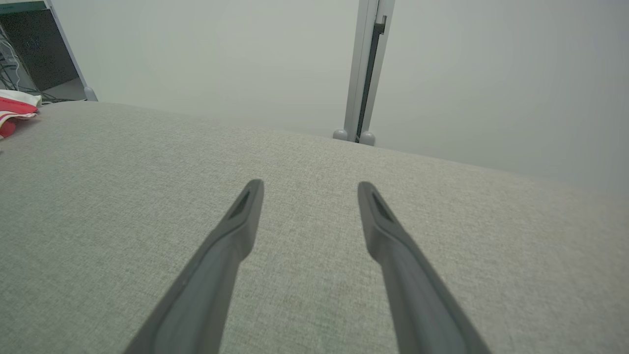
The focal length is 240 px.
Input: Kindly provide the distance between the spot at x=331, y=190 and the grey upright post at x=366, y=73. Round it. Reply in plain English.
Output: The distance of the spot at x=331, y=190 from the grey upright post at x=366, y=73 is about 41 cm.
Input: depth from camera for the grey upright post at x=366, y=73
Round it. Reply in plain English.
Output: From the lens, the grey upright post at x=366, y=73 is about 55 cm away.
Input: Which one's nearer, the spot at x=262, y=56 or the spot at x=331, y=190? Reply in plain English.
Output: Of the spot at x=262, y=56 and the spot at x=331, y=190, the lower depth value goes to the spot at x=331, y=190.
